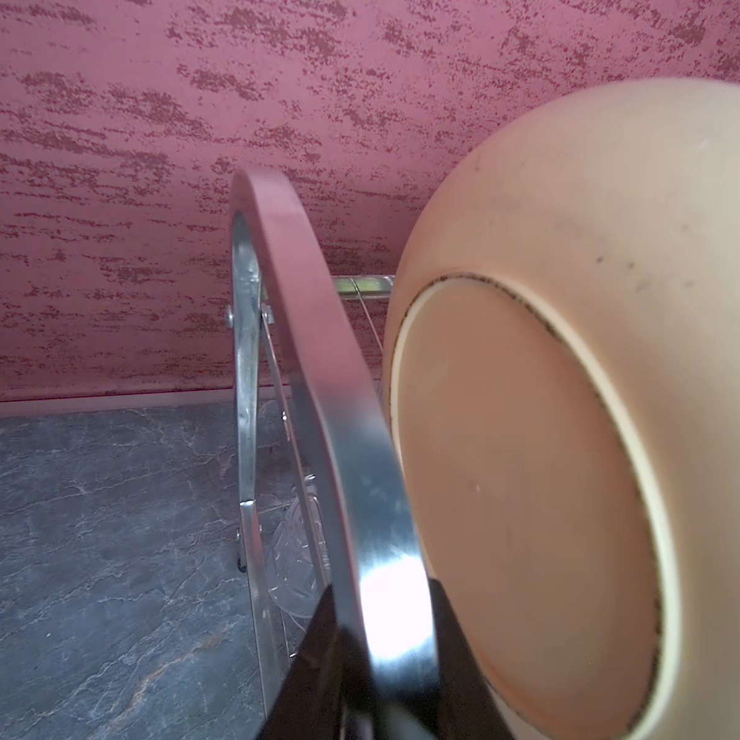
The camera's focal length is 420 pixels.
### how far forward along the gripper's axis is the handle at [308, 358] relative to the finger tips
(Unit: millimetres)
7mm

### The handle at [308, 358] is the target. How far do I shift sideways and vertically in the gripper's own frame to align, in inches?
left 0.5in and up 2.2in

